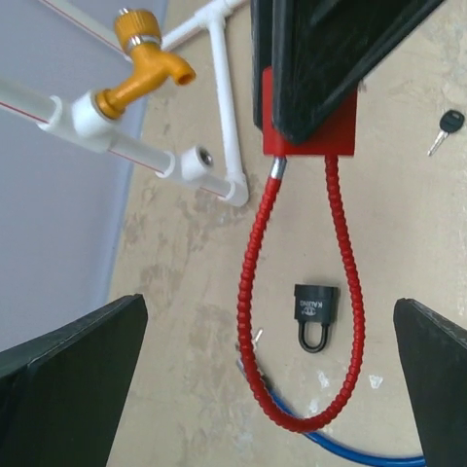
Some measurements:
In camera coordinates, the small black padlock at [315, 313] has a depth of 53.8 cm.
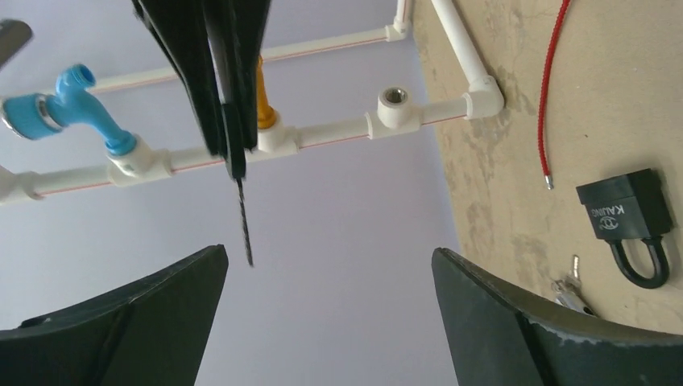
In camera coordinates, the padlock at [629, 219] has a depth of 25.0 cm.
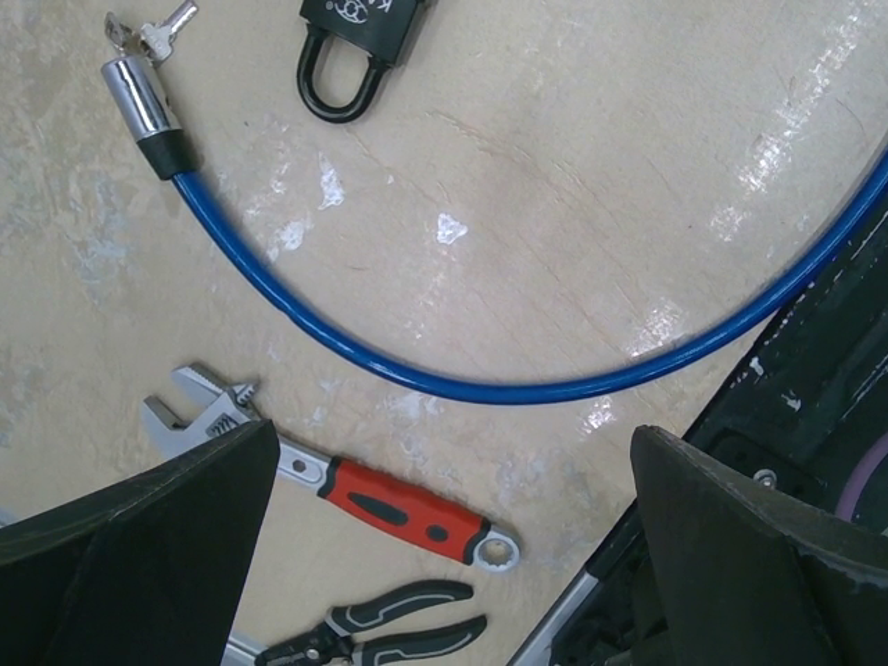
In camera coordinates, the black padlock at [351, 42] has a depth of 28.5 cm.
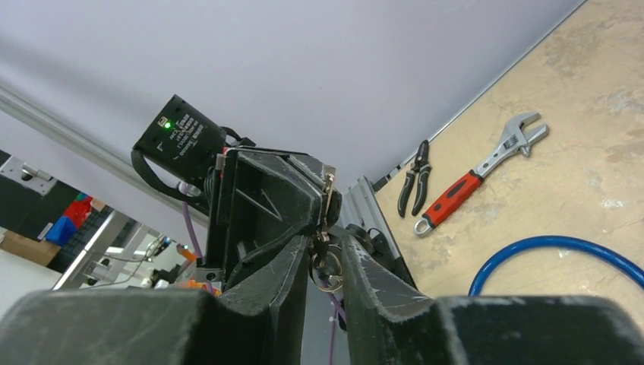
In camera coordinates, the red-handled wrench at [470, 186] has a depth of 49.9 cm.
